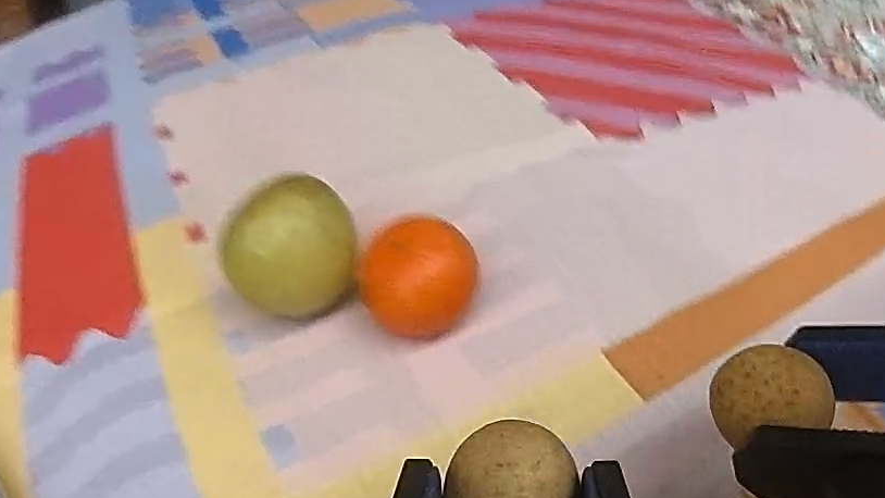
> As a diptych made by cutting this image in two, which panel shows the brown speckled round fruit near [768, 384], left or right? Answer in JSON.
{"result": "right"}
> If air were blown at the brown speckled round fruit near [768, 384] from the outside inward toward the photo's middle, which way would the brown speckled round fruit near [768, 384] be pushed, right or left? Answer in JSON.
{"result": "left"}
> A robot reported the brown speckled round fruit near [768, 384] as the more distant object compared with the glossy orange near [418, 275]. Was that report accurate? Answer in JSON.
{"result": "no"}
